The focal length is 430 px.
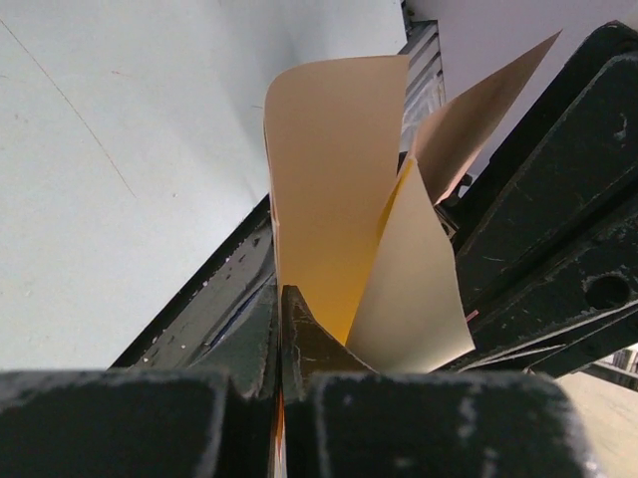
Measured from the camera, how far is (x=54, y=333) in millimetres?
291

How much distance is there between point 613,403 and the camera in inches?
153.77

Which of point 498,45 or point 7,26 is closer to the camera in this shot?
point 7,26

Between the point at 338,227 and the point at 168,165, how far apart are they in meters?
0.231

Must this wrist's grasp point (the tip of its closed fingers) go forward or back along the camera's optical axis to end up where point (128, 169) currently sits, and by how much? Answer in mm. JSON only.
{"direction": "forward", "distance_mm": 161}

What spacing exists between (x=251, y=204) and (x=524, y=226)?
32.8cm

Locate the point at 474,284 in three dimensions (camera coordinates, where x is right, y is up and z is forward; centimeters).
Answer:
(4.2, -1.2, 12.1)

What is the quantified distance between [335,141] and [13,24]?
22.2cm

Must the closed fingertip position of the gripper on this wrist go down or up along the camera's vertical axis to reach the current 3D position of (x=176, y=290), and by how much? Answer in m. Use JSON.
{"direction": "down", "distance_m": 0.026}

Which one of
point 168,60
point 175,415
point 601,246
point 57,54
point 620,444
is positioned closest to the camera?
point 175,415

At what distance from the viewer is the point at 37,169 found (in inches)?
10.25

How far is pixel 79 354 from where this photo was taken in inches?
12.22

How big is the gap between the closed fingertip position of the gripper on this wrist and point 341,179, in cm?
4.5

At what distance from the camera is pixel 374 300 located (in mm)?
133

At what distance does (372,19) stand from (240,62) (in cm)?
21.9

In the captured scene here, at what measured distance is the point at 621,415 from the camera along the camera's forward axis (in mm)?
3855

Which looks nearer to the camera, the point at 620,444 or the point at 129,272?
the point at 129,272

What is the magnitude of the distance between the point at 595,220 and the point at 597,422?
4.859 metres

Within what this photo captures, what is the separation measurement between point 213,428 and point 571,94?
0.419 feet

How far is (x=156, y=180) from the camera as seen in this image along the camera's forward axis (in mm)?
331

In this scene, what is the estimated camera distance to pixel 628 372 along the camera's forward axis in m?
3.725

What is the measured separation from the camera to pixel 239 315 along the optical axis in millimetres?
437

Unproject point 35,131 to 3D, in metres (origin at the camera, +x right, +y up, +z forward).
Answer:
(-0.178, 0.067, 0.255)

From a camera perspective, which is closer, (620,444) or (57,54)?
(57,54)

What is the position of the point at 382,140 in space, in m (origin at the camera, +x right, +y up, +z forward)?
(0.021, 0.033, 0.147)

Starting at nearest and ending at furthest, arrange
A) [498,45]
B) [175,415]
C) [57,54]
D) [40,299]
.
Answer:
[175,415] < [57,54] < [40,299] < [498,45]

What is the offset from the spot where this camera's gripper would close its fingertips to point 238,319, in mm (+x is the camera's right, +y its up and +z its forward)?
(-70, -63, 288)
